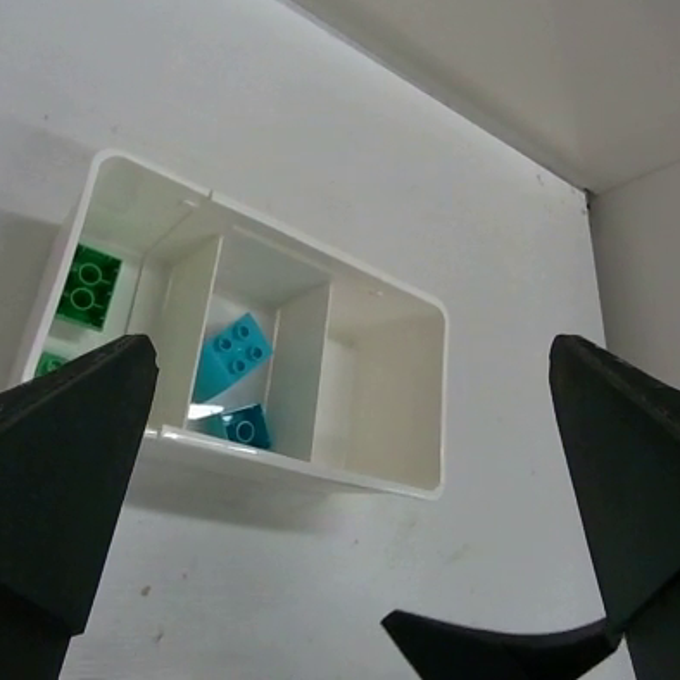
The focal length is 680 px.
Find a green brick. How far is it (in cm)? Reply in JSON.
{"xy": [94, 273], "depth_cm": 39.5}
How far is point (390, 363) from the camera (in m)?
0.511
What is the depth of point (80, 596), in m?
0.110
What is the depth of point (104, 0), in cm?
48.3
